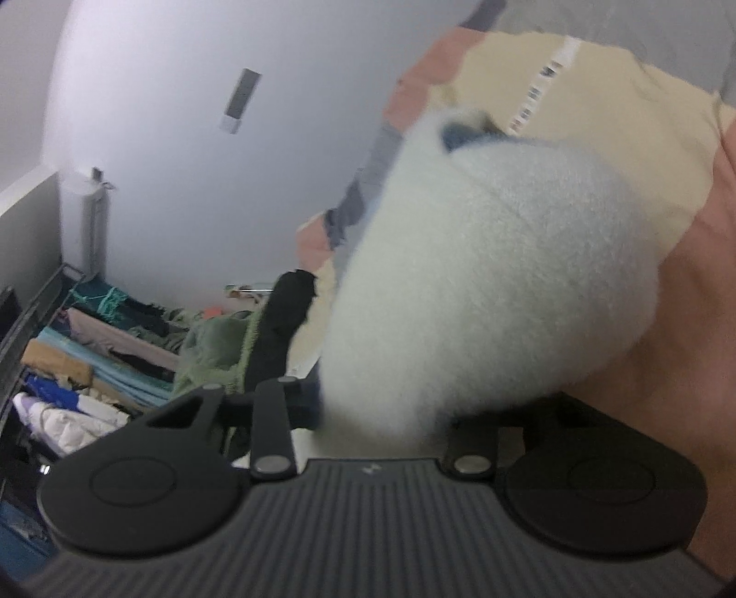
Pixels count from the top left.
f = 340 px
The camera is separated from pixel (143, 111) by 1.34 m.
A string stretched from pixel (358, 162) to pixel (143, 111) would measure 1.21 m.
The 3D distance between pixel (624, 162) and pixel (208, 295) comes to 2.35 m.
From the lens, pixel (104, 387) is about 1.25 m away.
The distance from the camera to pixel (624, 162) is 0.15 m.
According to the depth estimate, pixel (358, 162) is 1.63 m from the camera.
